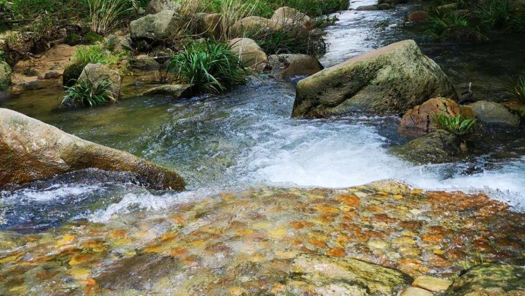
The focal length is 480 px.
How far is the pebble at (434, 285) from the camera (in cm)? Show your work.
Opposite edges: (413, 280), (448, 287)
True size ≈ 15.3 cm
Size in the image = √((448 - 413)² + (287 - 280)²) = 36 px
Depth = focal length × true size / size in the image = 480 × 15.3 / 36 = 204.0 cm
